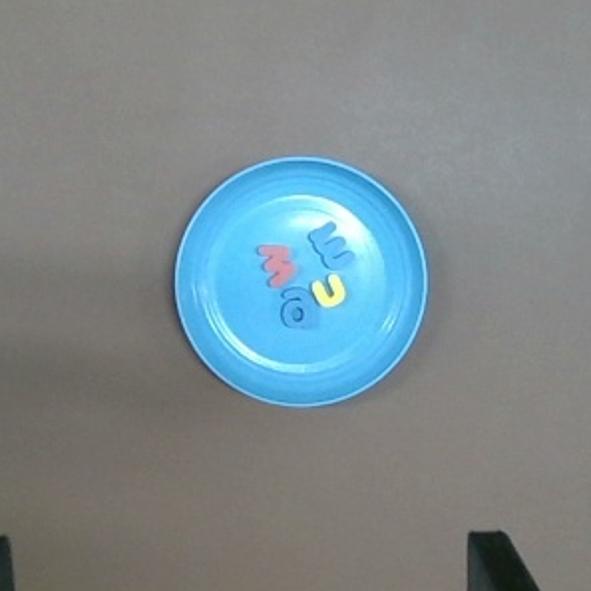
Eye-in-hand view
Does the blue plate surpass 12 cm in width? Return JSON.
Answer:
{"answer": true}
